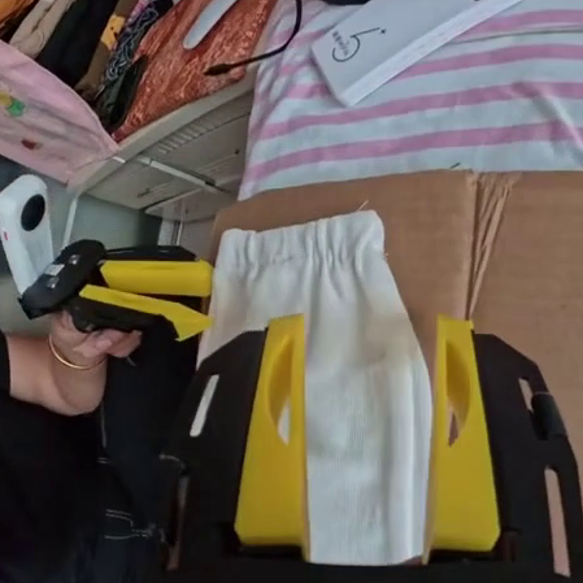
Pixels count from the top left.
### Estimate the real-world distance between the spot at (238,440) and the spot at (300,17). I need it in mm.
587 mm.

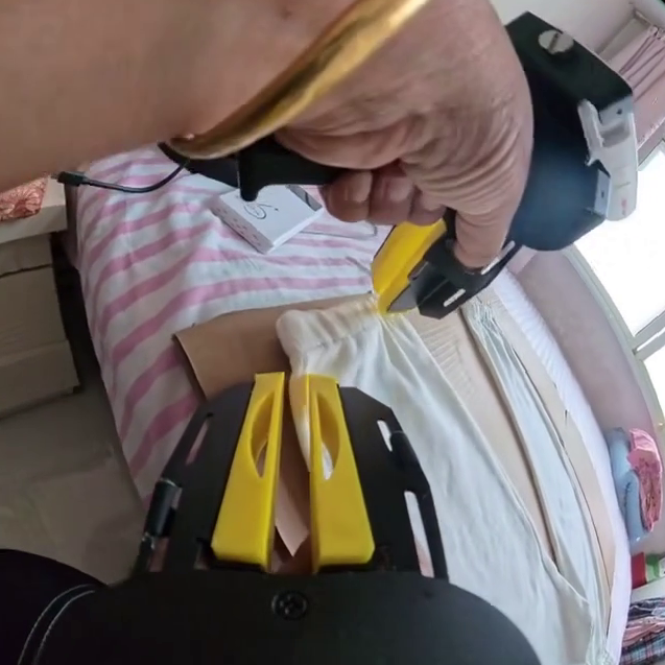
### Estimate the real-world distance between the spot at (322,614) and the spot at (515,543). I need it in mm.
529 mm.

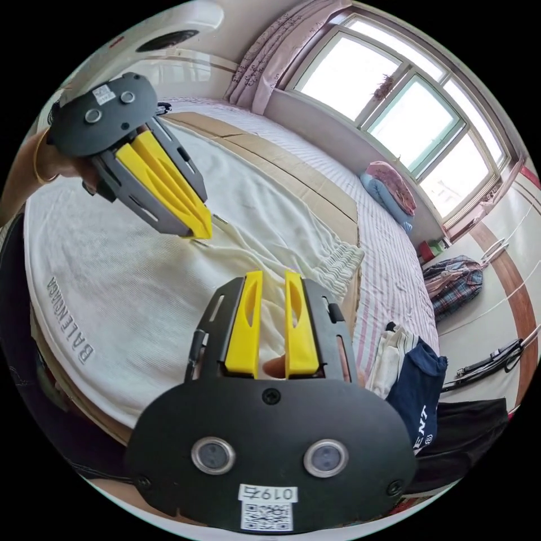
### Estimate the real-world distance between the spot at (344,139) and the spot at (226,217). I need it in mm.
2577 mm.

